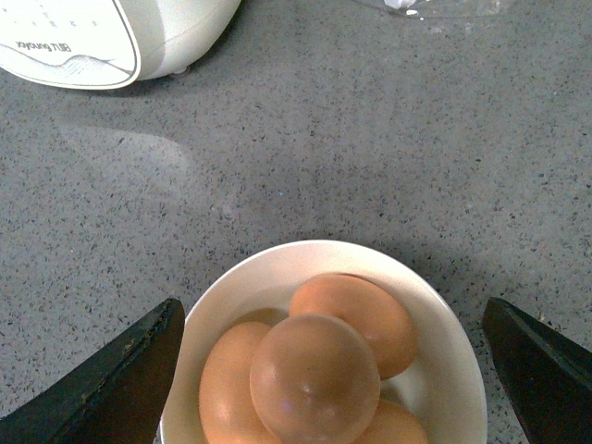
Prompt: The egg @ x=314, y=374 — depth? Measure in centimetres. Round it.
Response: Estimated at 10 centimetres.

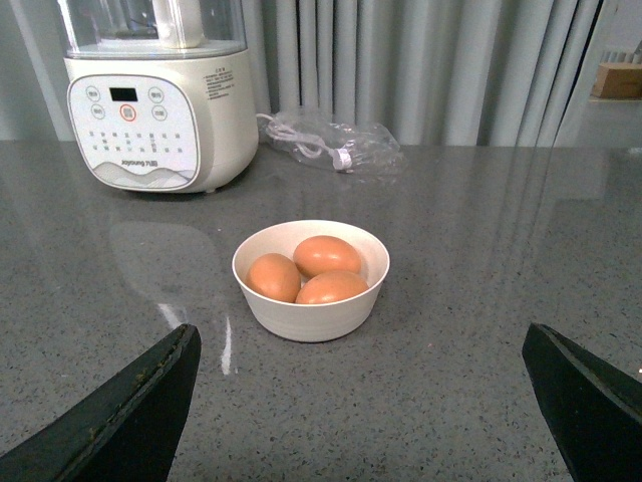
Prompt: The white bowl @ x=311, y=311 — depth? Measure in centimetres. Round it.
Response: Estimated at 26 centimetres.

